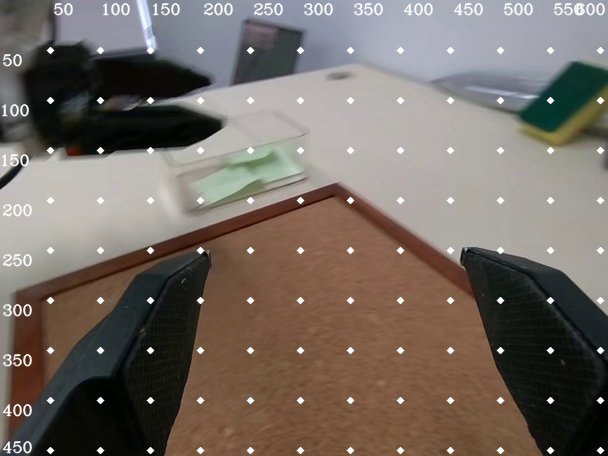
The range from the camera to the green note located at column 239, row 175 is 41.0 cm.
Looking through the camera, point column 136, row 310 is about 6.7 cm away.
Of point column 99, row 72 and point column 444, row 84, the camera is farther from point column 444, row 84.
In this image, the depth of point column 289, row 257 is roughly 29.1 cm.
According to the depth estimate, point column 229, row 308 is 25.0 cm from the camera.
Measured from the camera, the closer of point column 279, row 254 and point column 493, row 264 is point column 493, row 264.
